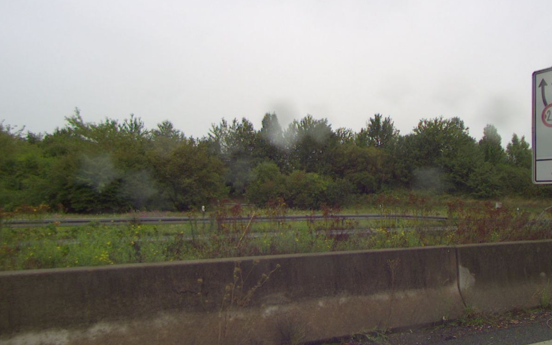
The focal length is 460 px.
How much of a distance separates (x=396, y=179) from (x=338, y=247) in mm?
59618

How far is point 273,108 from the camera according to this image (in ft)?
225

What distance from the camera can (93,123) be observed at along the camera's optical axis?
3615 centimetres

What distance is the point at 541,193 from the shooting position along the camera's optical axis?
190 ft

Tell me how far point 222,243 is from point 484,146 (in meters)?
66.0

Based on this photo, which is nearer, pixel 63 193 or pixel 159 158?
pixel 63 193

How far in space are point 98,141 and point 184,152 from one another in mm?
7395

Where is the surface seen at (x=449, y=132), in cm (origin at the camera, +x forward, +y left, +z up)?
(6439, -2467, 550)

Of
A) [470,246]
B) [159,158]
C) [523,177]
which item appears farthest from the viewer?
[159,158]

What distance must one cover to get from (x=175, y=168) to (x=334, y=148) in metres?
32.6

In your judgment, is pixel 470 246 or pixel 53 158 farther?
pixel 53 158

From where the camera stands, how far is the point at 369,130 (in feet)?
232

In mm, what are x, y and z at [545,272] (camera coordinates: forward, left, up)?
(5865, -3558, -1267)

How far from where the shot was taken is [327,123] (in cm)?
6446

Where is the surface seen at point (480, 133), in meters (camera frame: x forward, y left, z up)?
(64.75, -29.48, 5.34)

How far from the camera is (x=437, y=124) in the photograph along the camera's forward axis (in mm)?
65657

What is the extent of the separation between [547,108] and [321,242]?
18.3 feet

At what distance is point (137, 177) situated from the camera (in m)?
34.0

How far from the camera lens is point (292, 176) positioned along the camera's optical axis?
40.8 metres

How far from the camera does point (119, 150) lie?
112 feet

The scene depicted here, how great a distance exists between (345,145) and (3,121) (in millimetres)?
40601

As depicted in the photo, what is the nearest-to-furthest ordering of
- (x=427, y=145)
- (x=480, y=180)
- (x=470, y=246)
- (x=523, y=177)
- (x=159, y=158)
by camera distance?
(x=470, y=246)
(x=523, y=177)
(x=159, y=158)
(x=480, y=180)
(x=427, y=145)
